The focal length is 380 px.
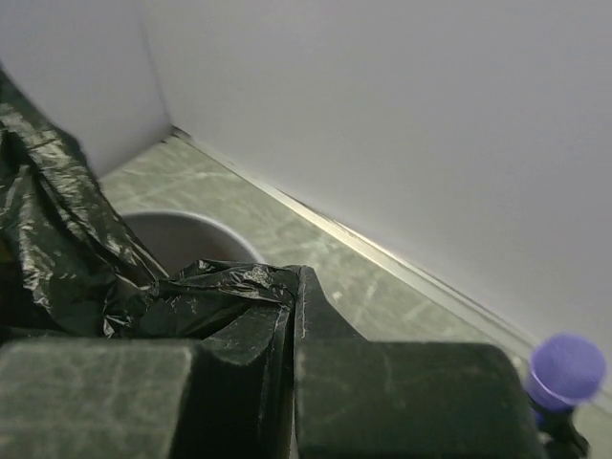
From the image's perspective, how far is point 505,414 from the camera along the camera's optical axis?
0.098 feet

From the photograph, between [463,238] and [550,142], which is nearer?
[550,142]

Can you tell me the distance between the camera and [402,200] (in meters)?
0.577

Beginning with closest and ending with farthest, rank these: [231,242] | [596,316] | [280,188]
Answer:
[231,242] < [596,316] < [280,188]

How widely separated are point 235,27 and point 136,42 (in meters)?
0.267

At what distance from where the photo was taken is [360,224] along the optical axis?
67.9 centimetres

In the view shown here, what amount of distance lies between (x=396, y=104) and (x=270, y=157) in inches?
11.91

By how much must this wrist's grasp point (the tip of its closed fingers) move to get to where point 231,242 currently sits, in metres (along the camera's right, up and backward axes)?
(-0.071, 0.004, -0.204)

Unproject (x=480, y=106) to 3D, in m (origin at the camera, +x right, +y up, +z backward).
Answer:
(0.181, 0.131, -0.405)

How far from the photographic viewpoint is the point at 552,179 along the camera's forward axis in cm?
40.5

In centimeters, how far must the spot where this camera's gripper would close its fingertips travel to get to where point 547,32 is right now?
33.3

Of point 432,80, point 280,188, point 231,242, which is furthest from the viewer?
point 280,188

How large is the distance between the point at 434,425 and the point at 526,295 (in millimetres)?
600

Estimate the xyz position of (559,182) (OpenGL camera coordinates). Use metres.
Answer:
(0.266, 0.049, -0.401)

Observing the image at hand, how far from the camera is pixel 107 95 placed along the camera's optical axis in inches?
27.72

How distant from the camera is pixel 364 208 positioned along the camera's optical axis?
644mm

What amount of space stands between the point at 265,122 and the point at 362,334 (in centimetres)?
38.7

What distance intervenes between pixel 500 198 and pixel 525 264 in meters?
0.111

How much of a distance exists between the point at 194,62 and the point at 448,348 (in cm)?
73.5

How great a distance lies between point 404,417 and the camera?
30 millimetres

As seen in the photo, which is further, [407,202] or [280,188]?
[280,188]

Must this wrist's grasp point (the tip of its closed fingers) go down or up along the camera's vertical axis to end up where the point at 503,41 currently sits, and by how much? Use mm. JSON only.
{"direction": "up", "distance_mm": 194}

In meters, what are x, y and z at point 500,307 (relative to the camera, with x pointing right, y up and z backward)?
(0.298, -0.127, -0.595)

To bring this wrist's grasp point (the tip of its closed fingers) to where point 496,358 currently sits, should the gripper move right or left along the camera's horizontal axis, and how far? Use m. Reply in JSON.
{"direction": "right", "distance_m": 0.022}

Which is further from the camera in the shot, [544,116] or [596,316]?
[596,316]

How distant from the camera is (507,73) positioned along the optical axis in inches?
14.41

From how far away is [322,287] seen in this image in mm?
617
